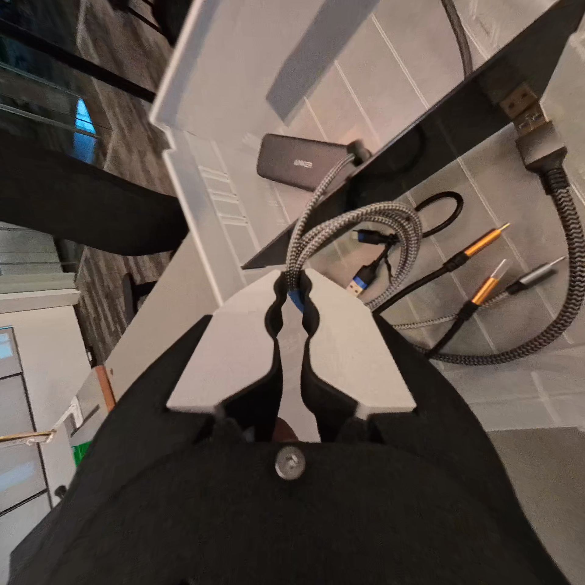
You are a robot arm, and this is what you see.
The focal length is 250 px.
[request] Which sits closer to the camera, the point at column 411, row 290 or the point at column 203, row 132, in this frame?
[reply] The point at column 411, row 290.
[request] Distance of the point at column 490, row 195 from the lens? Round it.
[reply] ~6 inches.
[request] Kindly provide the distance between the point at column 411, row 290 and the point at column 490, row 195. Round it.
[reply] ~3 inches.
[request] Give the depth of the point at column 41, row 293 relative to the camera. Round it.
[reply] ~143 inches.
